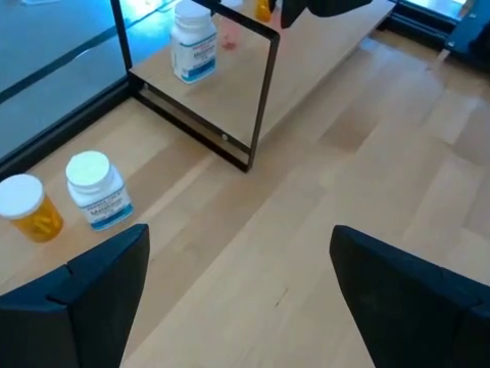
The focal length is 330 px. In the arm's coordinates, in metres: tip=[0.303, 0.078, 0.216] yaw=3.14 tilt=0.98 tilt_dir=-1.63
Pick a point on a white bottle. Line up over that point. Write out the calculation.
White bottle: pixel (95, 182)
Going straight down, the gripper lands at: (205, 357)
Offset right in the picture ≈ -0.102 m
Offset up in the picture ≈ 0.126 m
Picture right, in the arm's axes = (cos(yaw), sin(yaw)) = (cos(3.14), sin(3.14)) = (-1.000, 0.002)
Picture up, in the arm's axes = (-sin(yaw), cos(yaw)) = (-0.002, -1.000)
Move = offset right * picture right + offset up * picture up = -0.102 * (-1.000, 0.002) + 0.126 * (-0.002, -1.000) = (0.102, -0.126) m
Target = tip + move = (0.303, 0.078) + (0.102, -0.126) = (0.405, -0.048) m
Length of the move = sqrt(0.102^2 + (-0.126)^2) = 0.162 m
Already lined up (within 0.02 m)? 0.162 >= 0.02, so no
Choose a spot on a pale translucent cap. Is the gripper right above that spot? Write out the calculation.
Pale translucent cap: pixel (17, 193)
Going straight down, the gripper lands at: (205, 357)
Offset right in the picture ≈ -0.175 m
Offset up in the picture ≈ 0.123 m
Picture right, in the arm's axes = (cos(yaw), sin(yaw)) = (cos(3.14), sin(3.14)) = (-1.000, 0.002)
Picture up, in the arm's axes = (-sin(yaw), cos(yaw)) = (-0.002, -1.000)
Move = offset right * picture right + offset up * picture up = -0.175 * (-1.000, 0.002) + 0.123 * (-0.002, -1.000) = (0.175, -0.123) m
Target = tip + move = (0.303, 0.078) + (0.175, -0.123) = (0.478, -0.045) m
Length of the move = sqrt(0.175^2 + (-0.123)^2) = 0.214 m
Lined up (within 0.02 m)? 0.214 >= 0.02, so no
